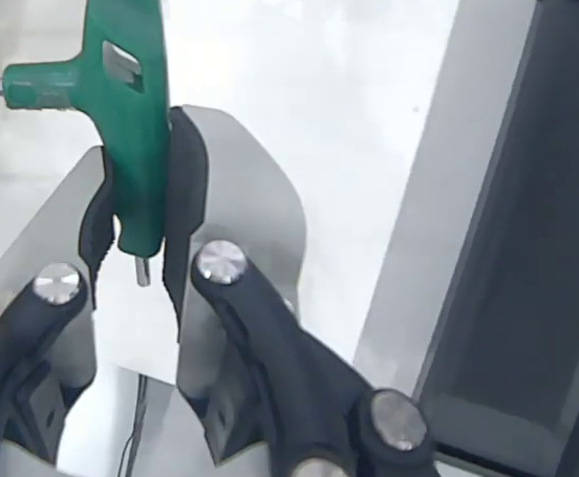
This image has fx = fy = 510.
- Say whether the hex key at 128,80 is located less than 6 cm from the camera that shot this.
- nope
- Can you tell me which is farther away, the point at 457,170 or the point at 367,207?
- the point at 457,170
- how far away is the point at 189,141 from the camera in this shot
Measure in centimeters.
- 10.6 cm
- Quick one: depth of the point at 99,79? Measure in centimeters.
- 10.2 cm
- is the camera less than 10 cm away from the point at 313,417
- yep
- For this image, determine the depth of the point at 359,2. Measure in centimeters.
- 30.2 cm
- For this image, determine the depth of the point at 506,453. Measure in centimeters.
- 95.8 cm
